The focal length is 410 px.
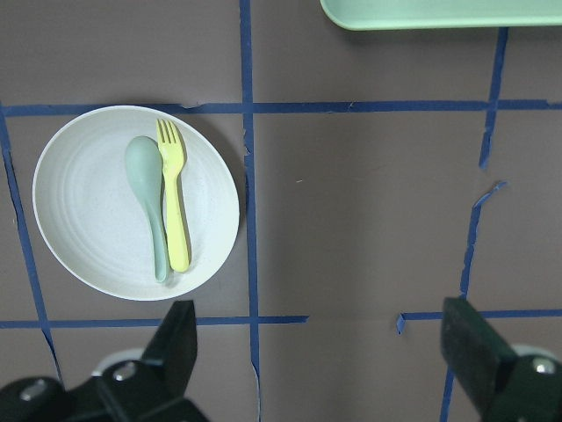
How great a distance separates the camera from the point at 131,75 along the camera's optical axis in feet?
1.269

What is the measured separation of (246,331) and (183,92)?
0.273m

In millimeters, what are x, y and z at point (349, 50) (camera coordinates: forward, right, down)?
(384, 58, -149)

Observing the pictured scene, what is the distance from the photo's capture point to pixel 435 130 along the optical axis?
410 mm

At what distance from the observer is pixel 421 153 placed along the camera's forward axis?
0.417 metres

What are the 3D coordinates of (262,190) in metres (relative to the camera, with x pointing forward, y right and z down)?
(0.427, -0.026, -0.020)

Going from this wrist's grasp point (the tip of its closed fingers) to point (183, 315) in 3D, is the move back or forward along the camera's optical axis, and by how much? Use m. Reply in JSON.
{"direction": "back", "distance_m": 0.029}

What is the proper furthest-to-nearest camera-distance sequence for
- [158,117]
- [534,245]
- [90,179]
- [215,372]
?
1. [215,372]
2. [534,245]
3. [90,179]
4. [158,117]

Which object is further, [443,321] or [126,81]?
[126,81]

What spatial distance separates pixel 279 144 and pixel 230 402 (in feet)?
1.067

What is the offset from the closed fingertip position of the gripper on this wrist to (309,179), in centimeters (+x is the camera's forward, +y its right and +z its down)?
(26.4, 1.1, -6.9)

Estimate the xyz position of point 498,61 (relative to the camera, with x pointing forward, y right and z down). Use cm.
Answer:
(39.1, 20.0, -14.1)

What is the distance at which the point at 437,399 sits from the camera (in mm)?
517

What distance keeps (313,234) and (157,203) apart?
0.541 feet

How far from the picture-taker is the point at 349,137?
0.410m

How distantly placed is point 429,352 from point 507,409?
1.490ft

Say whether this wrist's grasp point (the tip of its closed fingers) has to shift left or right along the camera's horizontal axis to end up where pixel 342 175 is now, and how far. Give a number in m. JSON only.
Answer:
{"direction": "right", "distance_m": 0.045}

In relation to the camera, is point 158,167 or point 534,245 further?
point 534,245

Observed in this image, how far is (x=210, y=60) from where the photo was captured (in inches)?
15.12

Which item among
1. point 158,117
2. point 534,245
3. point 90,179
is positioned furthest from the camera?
point 534,245

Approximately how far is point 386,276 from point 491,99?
0.692 ft

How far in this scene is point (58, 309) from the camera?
1.522 feet

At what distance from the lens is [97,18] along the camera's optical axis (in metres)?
0.370

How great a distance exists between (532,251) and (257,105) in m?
0.340

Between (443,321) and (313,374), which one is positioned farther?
(313,374)

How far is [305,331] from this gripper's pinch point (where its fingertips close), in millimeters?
336

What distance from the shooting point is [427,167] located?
42.2 cm
